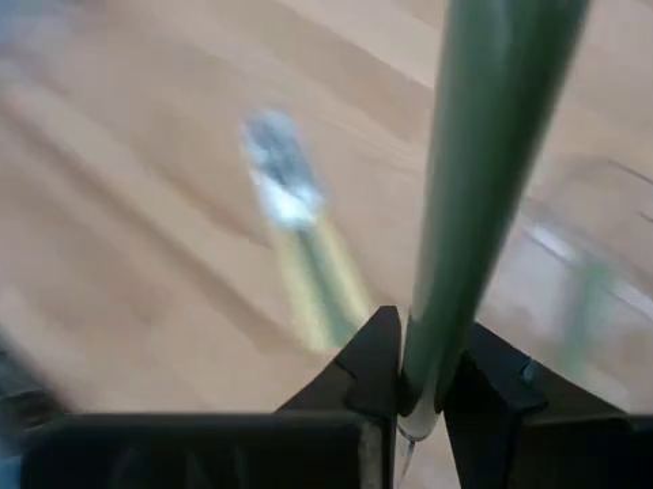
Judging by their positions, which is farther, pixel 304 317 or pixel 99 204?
pixel 99 204

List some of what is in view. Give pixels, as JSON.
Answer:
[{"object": "green utensil", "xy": [486, 177]}]

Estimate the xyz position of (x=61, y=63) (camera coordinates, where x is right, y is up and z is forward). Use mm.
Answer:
(-264, 182, 470)

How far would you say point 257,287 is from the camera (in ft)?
1.282

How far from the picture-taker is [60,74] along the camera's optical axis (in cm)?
46.9

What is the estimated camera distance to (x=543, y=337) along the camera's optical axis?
0.321 meters

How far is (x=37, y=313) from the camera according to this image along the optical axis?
1.479ft

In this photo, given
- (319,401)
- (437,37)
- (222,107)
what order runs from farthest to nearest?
(222,107), (437,37), (319,401)

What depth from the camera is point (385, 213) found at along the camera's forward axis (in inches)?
14.39

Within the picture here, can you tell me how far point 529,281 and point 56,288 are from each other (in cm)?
43.1

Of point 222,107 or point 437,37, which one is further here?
point 222,107

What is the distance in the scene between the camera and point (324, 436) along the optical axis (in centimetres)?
3.5

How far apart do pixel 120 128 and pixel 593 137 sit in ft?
1.388

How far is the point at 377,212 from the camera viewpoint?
0.368 m

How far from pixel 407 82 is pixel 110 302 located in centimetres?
33.5

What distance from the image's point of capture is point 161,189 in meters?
0.426

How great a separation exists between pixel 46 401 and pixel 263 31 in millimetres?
392

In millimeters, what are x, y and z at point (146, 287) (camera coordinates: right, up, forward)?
(-163, -39, 420)
